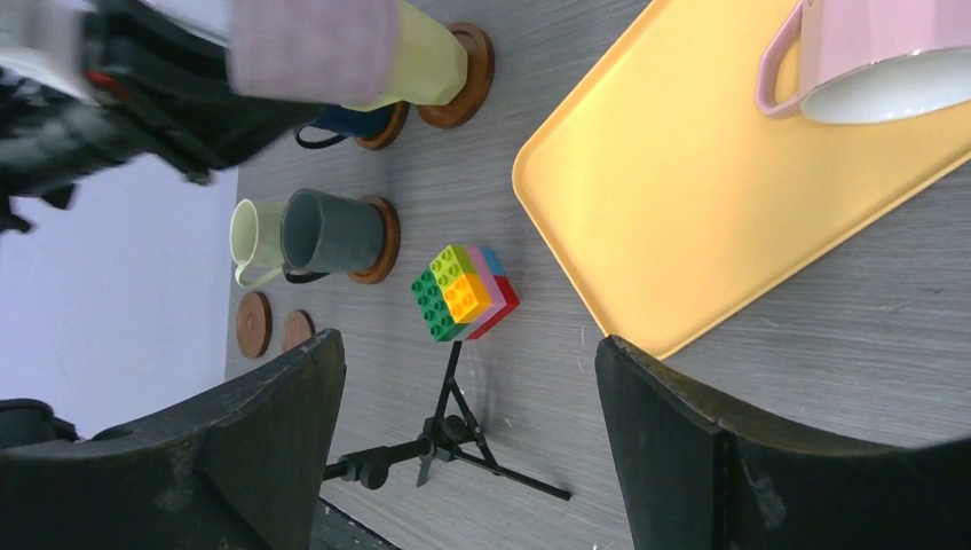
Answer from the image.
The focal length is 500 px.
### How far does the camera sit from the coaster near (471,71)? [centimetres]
Around 49.8cm.

